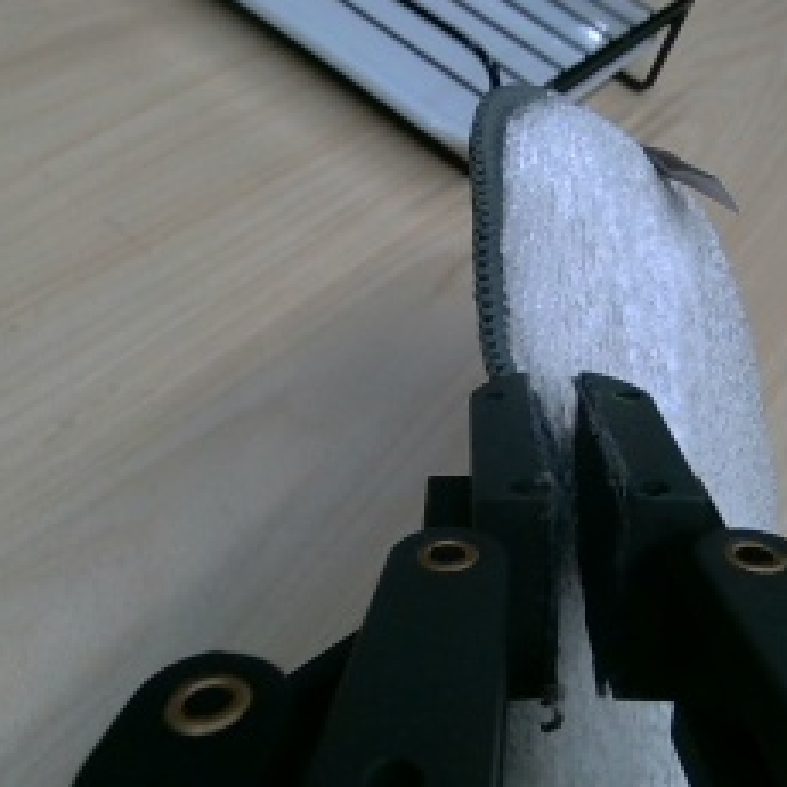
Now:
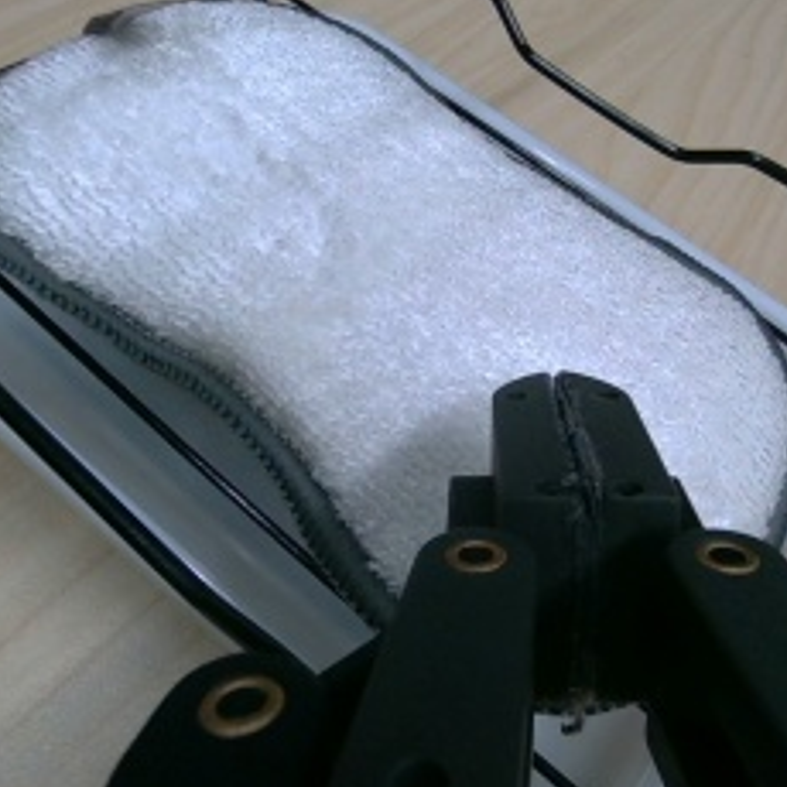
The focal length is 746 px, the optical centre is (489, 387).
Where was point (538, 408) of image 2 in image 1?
on the gripper
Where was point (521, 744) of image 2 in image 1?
on the gripper
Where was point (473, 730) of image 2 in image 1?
on the gripper
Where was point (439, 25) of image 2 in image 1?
out of view
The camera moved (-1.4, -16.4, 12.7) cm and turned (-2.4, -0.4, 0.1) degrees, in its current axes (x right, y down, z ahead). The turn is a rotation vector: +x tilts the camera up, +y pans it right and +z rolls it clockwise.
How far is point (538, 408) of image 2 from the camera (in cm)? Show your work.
Same point in image 1: it moves with the camera, so can't triangulate
Depth by eye ≈ 9.6 cm
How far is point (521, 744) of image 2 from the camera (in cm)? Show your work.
Same point in image 1: it moves with the camera, so can't triangulate
Depth by eye ≈ 5.0 cm
